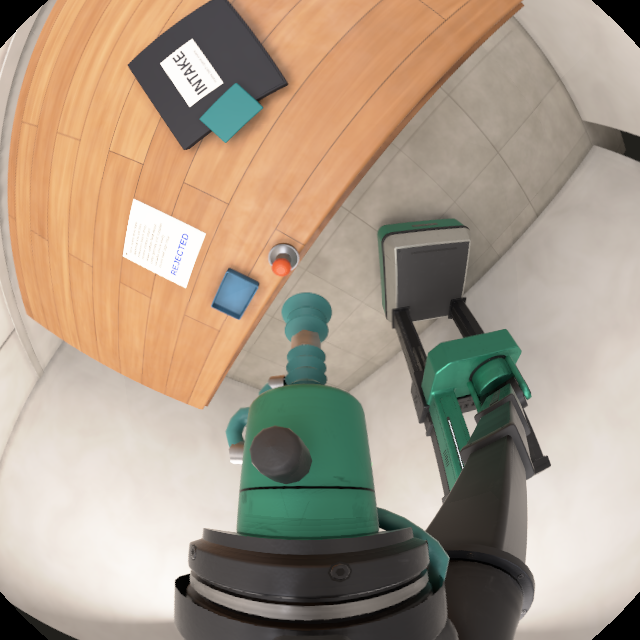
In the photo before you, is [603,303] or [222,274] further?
[603,303]

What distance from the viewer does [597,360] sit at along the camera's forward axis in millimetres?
623

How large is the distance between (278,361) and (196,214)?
1.571 m

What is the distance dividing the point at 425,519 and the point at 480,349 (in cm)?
108.1

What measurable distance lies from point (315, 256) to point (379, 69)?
1093mm

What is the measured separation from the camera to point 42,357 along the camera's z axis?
3.214 feet

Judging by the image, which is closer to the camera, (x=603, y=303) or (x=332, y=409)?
(x=332, y=409)

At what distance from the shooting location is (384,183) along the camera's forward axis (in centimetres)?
110.5

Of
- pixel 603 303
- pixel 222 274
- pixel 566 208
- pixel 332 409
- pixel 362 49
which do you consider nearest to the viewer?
pixel 332 409

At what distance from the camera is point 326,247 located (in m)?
1.343

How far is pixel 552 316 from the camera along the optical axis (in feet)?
3.008

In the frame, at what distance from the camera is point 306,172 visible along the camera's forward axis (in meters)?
0.449

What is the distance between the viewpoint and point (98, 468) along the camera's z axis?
958mm

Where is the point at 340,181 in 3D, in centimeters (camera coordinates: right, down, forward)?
(4.2, -28.3, 46.3)

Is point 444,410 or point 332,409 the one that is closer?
point 332,409

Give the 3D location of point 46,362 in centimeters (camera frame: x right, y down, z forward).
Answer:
(-199.2, 31.0, 104.1)

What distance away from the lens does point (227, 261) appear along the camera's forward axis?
0.577m

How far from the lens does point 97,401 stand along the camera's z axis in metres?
1.224

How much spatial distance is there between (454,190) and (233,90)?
3.998 ft

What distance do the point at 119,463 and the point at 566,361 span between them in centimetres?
258.1

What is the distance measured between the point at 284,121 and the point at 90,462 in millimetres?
1973

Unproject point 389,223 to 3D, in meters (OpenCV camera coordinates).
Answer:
(0.371, -0.515, 1.248)

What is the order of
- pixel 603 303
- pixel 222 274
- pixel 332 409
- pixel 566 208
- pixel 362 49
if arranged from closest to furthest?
pixel 332 409 → pixel 362 49 → pixel 222 274 → pixel 603 303 → pixel 566 208
